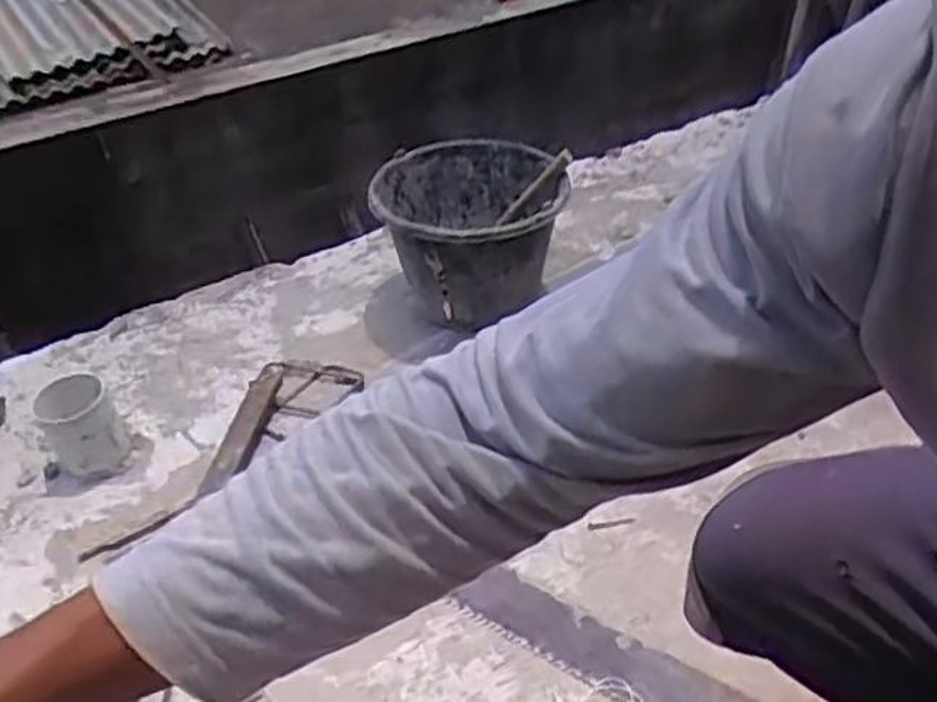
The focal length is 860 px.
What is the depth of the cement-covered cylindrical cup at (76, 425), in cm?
109.9
